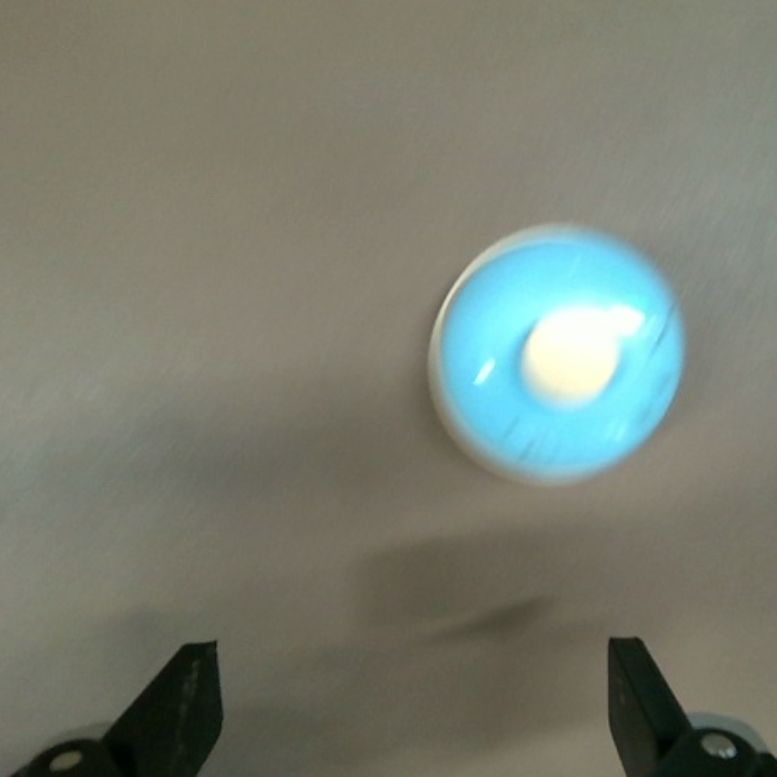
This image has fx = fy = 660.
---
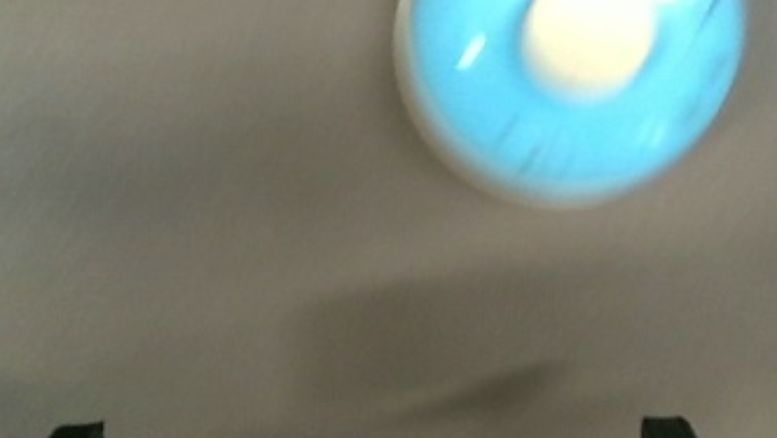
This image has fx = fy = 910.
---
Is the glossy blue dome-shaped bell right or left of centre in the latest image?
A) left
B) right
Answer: B) right
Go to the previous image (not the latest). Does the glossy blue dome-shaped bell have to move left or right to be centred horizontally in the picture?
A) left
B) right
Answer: A) left
